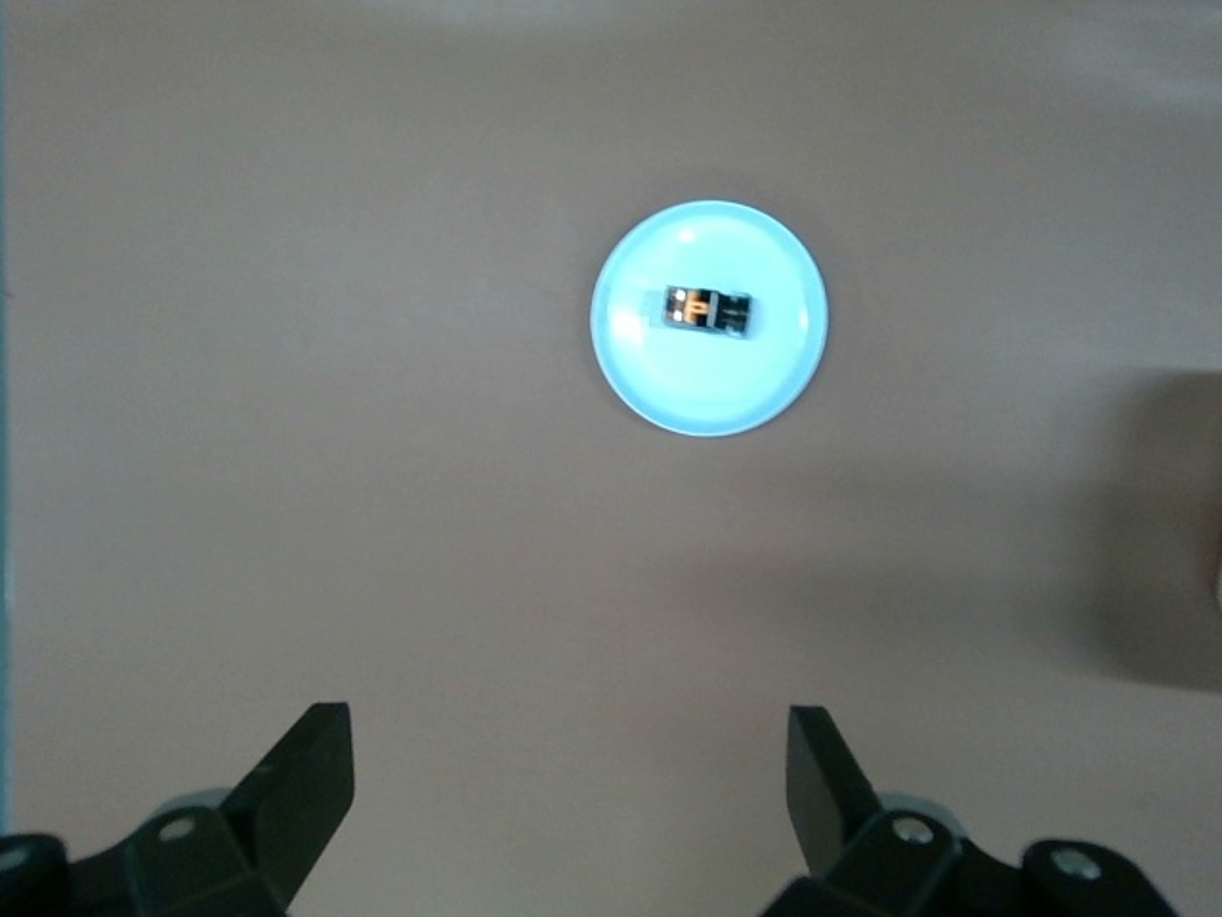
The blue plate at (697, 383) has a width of 7.3 in.
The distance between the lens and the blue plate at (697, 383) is 24.0 in.
